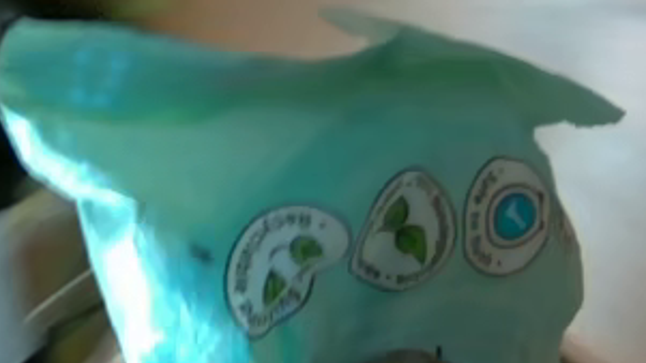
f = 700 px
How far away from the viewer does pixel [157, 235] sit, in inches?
That's 2.7in.
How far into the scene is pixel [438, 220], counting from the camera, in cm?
It's about 8.0cm away.
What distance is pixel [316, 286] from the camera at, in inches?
Estimated at 2.8in.
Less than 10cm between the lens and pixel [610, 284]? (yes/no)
No
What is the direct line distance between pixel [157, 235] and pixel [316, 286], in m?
They're about 0.017m apart.
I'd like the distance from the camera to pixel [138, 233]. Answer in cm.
It's roughly 6.8cm from the lens.
